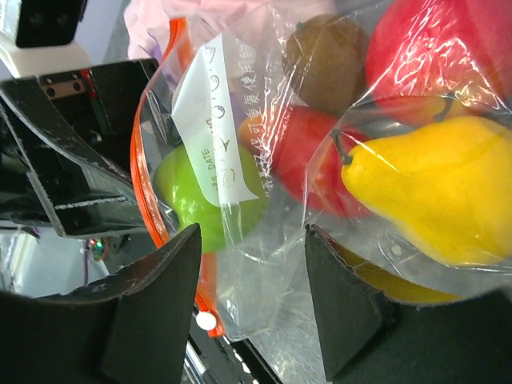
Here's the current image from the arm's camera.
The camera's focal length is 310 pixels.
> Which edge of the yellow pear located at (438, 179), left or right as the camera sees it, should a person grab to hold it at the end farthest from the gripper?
Right.
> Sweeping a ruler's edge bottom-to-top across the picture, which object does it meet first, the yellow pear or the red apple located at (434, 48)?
The yellow pear.
